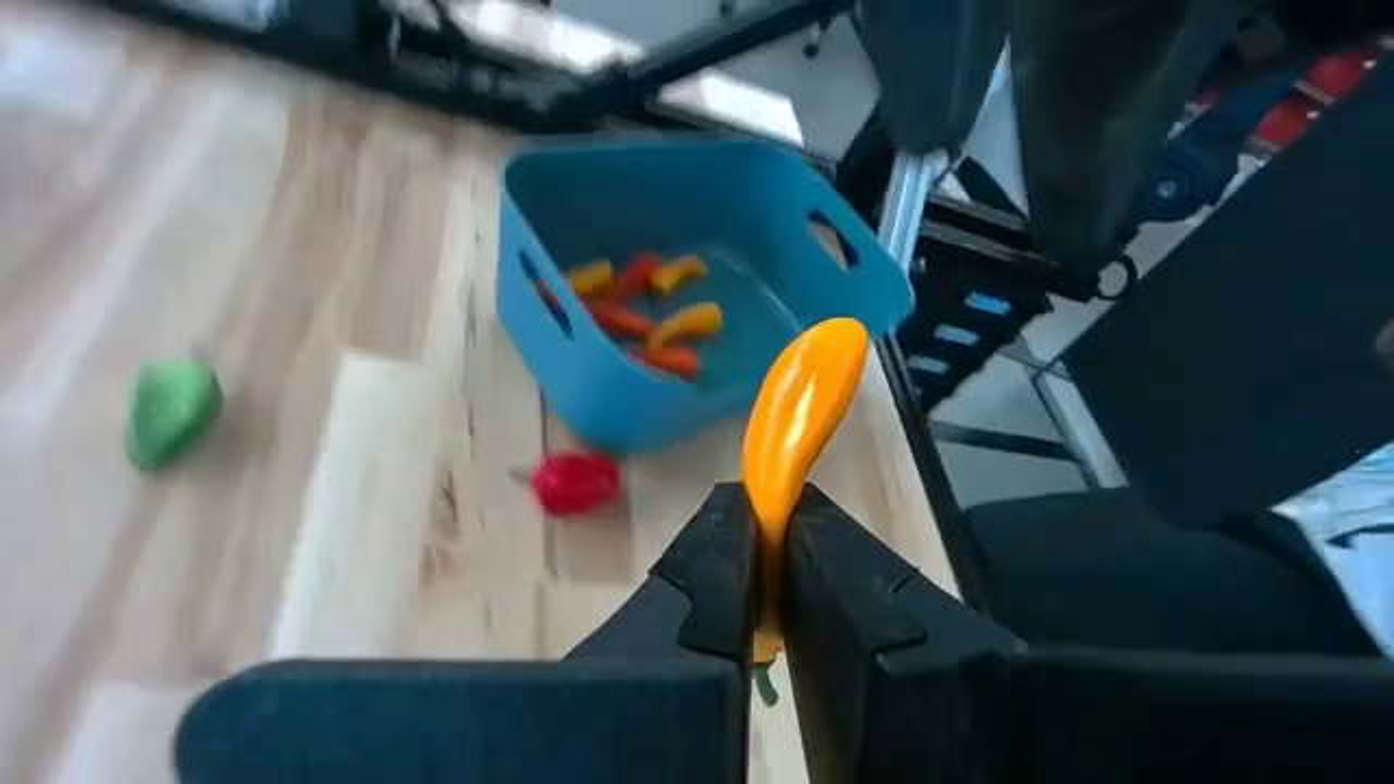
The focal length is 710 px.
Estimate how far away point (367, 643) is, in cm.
24.7
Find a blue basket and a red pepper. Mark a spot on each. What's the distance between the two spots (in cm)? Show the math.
Blue basket: at (719, 199), depth: about 43.2 cm
Red pepper: at (573, 480), depth: about 29.9 cm
Gap across the image: about 16.9 cm
Depth gap = 43.2 - 29.9 = 13.3 cm
Straight-line distance = sqrt(gap across the image^2 + depth gap^2) = sqrt(16.9^2 + 13.3^2) = 21.5 cm
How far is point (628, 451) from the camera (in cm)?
33.5
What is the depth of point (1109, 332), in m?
2.009
